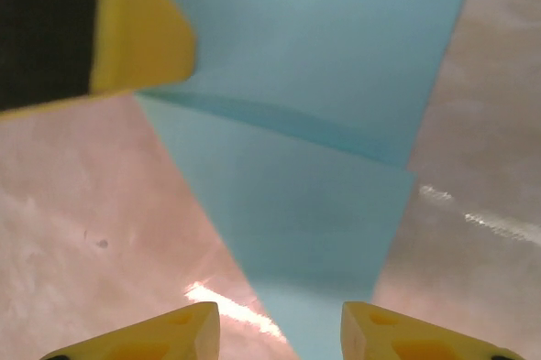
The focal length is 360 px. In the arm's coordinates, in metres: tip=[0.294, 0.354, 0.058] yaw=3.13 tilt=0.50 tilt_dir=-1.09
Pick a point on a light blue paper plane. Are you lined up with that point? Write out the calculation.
Light blue paper plane: at (306, 212)
Going straight down, the gripper lands at: (310, 271)
Error right in the image ≈ -0.001 m
Error up in the image ≈ 0.023 m
Image right, in the arm's axes = (cos(yaw), sin(yaw)) = (cos(3.13), sin(3.13)) = (-1.000, 0.012)
Image up, in the arm's axes = (-sin(yaw), cos(yaw)) = (-0.012, -1.000)
Move = error right · image right + error up · image up = -0.001 · (-1.000, 0.012) + 0.023 · (-0.012, -1.000) = (0.001, -0.023) m
Goal = tip + move = (0.294, 0.354) + (0.001, -0.023) = (0.295, 0.331) m
Length of the move = √(0.001² + (-0.023)²) = 0.023 m
Lined up (within 0.02 m)? 0.023 ≥ 0.02, so no
